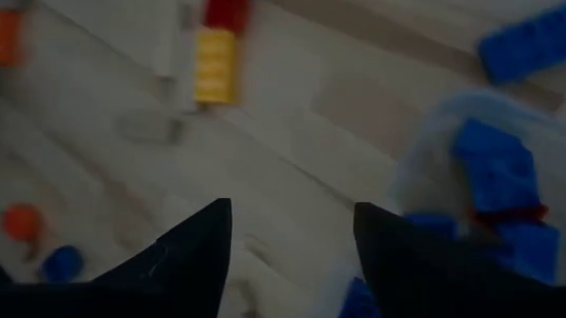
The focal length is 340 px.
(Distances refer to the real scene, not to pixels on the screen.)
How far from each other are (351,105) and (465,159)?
93 mm

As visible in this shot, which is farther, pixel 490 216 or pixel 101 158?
pixel 101 158

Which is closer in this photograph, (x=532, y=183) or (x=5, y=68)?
(x=532, y=183)

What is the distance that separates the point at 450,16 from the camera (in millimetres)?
258

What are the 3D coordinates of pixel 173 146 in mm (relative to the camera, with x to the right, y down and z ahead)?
(-111, -12, 340)

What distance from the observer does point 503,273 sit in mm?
65

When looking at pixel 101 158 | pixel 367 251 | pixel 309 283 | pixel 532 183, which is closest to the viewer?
pixel 367 251

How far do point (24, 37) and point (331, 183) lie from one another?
1.385ft

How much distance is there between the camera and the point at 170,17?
321 millimetres

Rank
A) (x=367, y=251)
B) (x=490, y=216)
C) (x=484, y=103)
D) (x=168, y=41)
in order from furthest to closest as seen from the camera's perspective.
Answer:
(x=168, y=41)
(x=484, y=103)
(x=490, y=216)
(x=367, y=251)

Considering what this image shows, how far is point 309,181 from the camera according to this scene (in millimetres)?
296

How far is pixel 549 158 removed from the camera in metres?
0.242

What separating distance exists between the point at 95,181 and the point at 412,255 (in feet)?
1.262

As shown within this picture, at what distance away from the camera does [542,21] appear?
0.741 feet

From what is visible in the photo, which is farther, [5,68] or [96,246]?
[5,68]

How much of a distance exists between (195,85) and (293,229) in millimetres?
158

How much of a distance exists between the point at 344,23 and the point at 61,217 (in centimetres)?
38.1

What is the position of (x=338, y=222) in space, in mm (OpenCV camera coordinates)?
(46, 53, 289)

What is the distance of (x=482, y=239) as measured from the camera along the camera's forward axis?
25.7 cm

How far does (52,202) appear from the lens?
0.400 metres

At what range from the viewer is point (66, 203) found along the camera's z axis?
1.283 ft

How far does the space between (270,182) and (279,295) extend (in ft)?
0.332

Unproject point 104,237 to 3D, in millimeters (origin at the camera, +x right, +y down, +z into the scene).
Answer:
(-200, 88, 373)
